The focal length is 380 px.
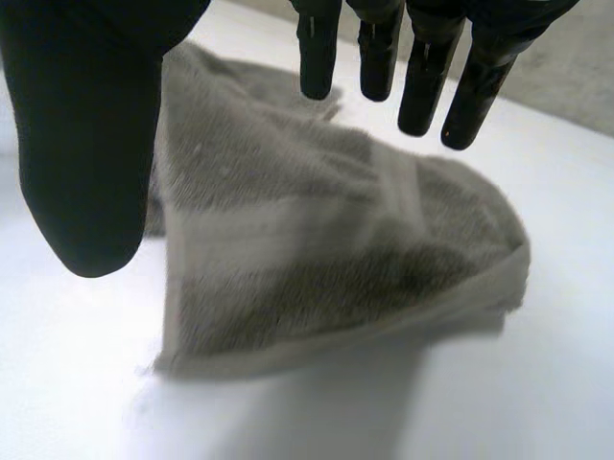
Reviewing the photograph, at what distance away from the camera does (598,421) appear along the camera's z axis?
272 millimetres

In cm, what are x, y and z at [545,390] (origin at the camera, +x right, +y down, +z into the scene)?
(18.7, 12.7, 28.9)

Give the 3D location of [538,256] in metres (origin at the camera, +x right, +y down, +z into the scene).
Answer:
(0.246, 0.031, 0.392)

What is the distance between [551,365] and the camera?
11.97 inches

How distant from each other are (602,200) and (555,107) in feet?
0.777

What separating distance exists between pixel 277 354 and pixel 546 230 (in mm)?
334

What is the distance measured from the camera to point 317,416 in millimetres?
267

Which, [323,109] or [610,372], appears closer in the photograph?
[610,372]

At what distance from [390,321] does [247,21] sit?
0.724m

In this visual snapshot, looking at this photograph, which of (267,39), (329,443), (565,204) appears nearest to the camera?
(329,443)

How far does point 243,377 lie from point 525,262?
29.1 centimetres

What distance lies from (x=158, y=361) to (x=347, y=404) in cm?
14.4

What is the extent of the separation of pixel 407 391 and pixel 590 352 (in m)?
0.167

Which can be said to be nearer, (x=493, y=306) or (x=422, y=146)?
(x=493, y=306)

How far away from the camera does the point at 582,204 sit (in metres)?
0.459

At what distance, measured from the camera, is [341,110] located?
1.748 ft

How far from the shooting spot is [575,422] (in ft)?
0.890

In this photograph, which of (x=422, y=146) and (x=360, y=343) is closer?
(x=360, y=343)

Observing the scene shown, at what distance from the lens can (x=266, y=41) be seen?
2.314 ft

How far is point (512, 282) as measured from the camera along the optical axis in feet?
1.156

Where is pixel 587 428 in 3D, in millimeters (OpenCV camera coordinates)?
(203, 144, 267)

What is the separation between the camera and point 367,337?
11.97 inches

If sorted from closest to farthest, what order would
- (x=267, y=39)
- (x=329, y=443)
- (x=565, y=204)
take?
(x=329, y=443), (x=565, y=204), (x=267, y=39)
